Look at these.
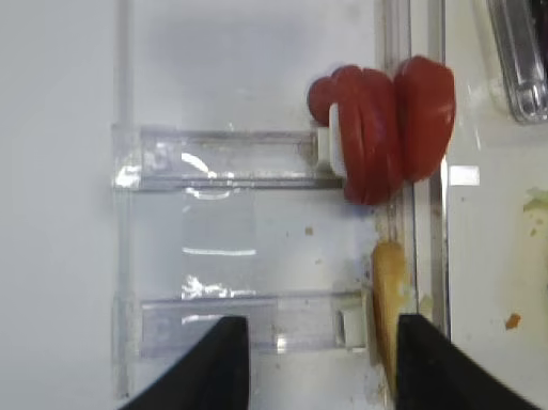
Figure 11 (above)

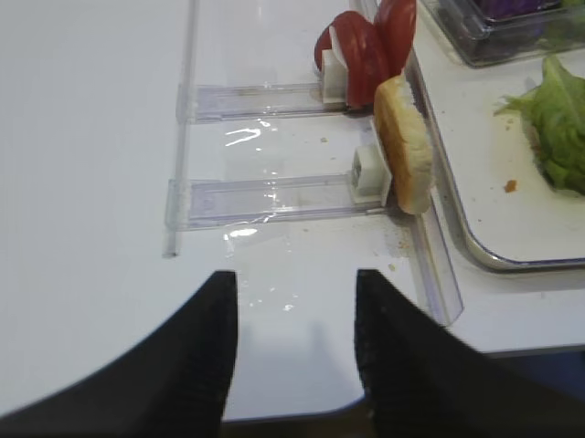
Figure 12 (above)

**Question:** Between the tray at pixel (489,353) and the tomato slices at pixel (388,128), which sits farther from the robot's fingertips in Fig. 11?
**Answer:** tray

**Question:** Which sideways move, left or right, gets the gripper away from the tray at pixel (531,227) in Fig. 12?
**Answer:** left

